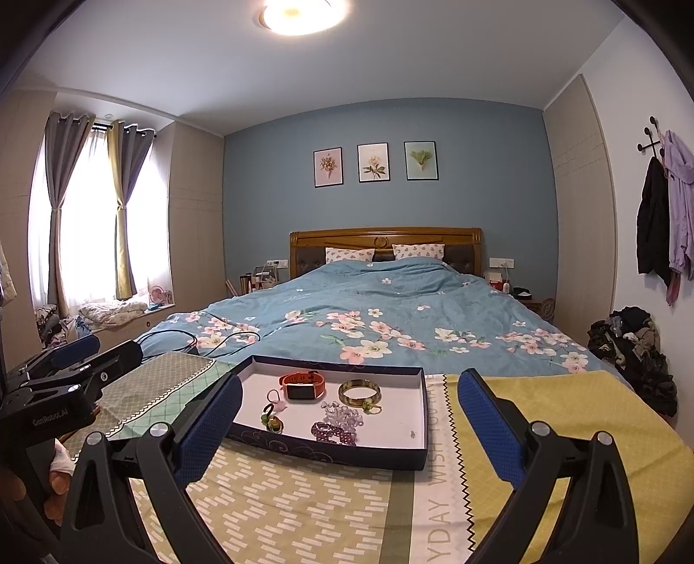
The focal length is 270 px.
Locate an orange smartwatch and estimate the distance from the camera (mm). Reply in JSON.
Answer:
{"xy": [302, 385], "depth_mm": 366}

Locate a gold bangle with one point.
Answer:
[358, 391]

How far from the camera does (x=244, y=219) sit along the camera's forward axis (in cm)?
275.1

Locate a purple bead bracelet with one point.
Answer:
(332, 432)

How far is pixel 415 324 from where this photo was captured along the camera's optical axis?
1.005 metres

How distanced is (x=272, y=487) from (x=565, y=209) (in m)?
2.766

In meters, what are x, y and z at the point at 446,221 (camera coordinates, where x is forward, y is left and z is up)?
(2.237, -0.888, 0.722)

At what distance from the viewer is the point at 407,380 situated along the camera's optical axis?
1.303ft

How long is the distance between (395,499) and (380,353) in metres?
0.498

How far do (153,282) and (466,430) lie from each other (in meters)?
2.948

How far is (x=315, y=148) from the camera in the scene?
239.7cm

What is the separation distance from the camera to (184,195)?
220.4 cm

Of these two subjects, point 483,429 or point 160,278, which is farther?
point 160,278

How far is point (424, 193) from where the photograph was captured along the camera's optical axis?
7.325ft

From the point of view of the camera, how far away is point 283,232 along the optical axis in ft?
8.741

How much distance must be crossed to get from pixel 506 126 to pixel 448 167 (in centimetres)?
83.1

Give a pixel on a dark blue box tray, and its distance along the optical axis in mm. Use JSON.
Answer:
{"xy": [329, 454], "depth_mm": 242}

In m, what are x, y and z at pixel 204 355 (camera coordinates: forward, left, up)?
(0.760, 0.465, -0.178)

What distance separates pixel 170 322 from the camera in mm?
1023

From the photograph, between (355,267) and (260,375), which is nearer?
(260,375)
